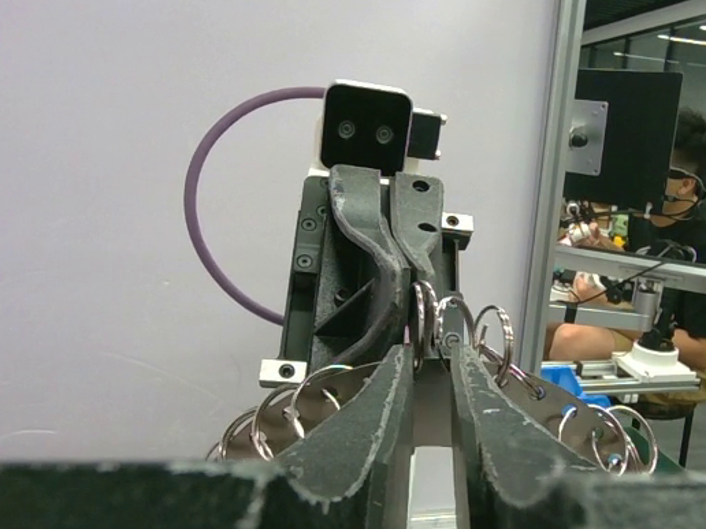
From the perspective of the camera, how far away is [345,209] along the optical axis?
0.769 feet

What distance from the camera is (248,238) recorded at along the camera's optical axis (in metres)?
0.78

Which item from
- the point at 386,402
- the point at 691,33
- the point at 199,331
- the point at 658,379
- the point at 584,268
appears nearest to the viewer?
the point at 386,402

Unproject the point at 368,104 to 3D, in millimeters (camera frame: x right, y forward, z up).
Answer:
(8, 281, 75)

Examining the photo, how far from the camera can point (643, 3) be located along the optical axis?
202.05 inches

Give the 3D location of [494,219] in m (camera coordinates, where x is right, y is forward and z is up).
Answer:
(0.195, 0.794, 0.062)

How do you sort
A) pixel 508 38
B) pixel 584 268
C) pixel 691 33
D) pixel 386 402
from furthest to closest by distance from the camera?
pixel 691 33 > pixel 584 268 > pixel 508 38 > pixel 386 402

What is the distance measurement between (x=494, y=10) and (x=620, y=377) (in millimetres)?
982

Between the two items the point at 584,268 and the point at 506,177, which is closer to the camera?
the point at 506,177

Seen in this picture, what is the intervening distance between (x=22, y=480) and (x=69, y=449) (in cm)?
88.9

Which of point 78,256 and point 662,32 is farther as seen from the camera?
point 662,32

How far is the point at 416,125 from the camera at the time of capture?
0.954 ft

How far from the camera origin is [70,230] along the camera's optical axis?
2.507 ft

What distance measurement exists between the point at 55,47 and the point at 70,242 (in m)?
0.22

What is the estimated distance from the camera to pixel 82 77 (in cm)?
72.9

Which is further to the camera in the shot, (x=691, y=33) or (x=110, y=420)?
(x=691, y=33)

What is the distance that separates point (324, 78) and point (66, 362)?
483mm

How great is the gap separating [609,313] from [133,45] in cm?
76.1

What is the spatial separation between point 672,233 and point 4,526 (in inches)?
60.09

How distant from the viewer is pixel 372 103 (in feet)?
0.92

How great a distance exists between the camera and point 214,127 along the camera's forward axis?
2.385 ft

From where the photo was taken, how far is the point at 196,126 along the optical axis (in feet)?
2.46

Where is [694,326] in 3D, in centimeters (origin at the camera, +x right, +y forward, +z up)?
(83.5, 134.0, -15.0)
